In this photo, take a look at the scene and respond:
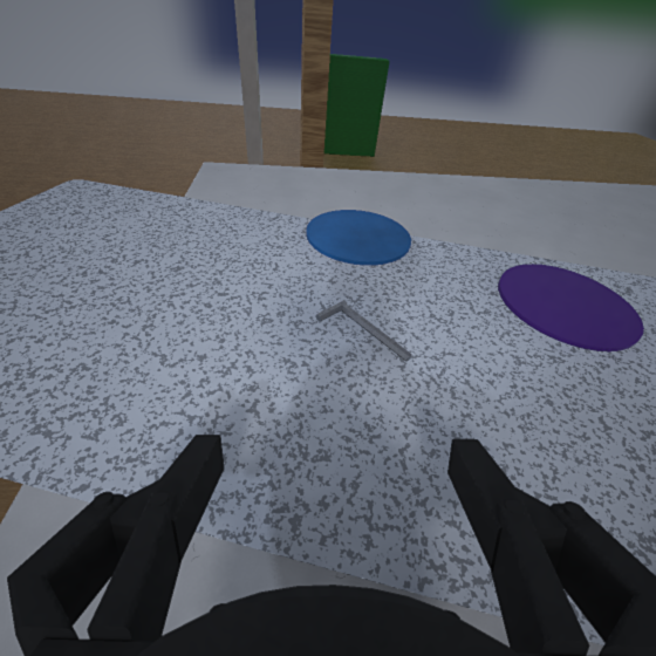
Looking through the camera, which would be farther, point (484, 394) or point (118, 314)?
point (118, 314)

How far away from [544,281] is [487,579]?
23.9 centimetres

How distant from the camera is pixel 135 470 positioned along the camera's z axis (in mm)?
151

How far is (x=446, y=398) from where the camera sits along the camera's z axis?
0.193m

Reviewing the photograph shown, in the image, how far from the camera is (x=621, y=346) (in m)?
0.232

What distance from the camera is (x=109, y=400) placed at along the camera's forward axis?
0.176 metres

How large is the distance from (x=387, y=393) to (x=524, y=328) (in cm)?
12.6

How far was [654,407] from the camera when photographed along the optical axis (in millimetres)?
200

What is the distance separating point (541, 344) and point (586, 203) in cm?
33.3

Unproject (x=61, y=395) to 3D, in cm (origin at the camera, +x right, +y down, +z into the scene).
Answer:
(-14.0, 3.6, 17.6)

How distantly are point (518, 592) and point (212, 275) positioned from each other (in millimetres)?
251

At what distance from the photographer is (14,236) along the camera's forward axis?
28.1cm

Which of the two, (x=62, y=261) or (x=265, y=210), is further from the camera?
(x=265, y=210)

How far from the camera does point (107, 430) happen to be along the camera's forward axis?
6.45 inches

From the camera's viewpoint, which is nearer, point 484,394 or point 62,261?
point 484,394

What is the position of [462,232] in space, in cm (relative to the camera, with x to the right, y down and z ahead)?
(14.1, -10.0, 35.1)

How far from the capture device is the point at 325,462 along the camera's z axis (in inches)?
6.32
